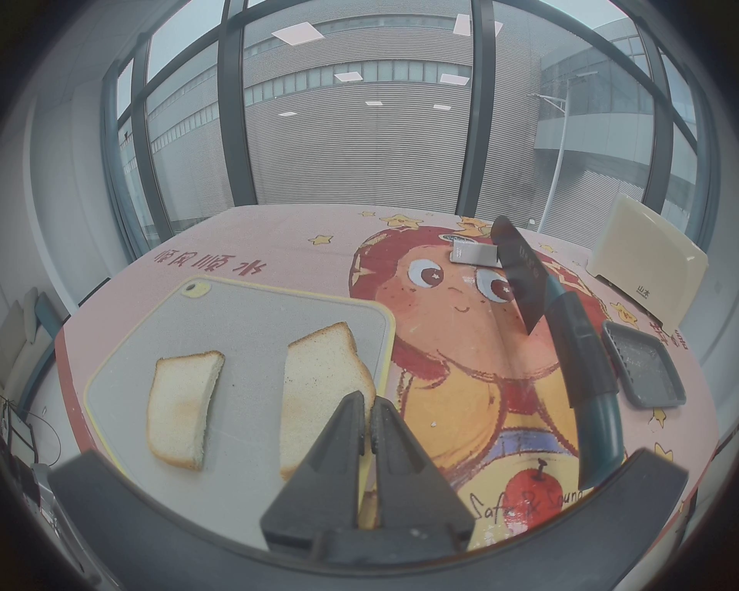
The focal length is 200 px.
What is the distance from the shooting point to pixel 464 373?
0.121 metres

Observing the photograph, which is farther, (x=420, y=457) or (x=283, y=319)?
(x=283, y=319)

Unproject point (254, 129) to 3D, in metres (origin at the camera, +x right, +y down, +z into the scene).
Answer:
(-0.770, -1.117, 0.983)

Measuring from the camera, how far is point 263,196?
129.5 centimetres

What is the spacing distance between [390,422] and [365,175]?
127.8 cm

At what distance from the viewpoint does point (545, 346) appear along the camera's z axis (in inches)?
5.23

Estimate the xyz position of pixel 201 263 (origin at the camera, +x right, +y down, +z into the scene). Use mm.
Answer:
(-250, -46, 241)

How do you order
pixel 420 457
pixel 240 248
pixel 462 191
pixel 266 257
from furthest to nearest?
pixel 462 191 > pixel 240 248 > pixel 266 257 > pixel 420 457

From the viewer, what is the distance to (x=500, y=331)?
149mm

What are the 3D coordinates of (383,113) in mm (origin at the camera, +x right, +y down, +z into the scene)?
(79, -981, 848)

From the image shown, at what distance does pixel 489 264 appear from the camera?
22.9 cm

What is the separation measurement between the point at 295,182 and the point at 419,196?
32.31 inches

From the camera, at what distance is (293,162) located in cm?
111.2

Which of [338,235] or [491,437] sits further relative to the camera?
[338,235]

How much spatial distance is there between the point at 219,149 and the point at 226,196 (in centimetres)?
37.3

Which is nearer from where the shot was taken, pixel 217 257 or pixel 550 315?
pixel 550 315

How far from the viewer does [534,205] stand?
872mm

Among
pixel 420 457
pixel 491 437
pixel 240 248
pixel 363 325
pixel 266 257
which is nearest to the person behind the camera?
pixel 420 457

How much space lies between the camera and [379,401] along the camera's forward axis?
8.3 centimetres

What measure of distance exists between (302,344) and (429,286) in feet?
0.444

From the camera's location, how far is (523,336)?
14.3cm

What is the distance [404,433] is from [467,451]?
5.3 cm

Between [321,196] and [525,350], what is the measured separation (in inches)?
54.06
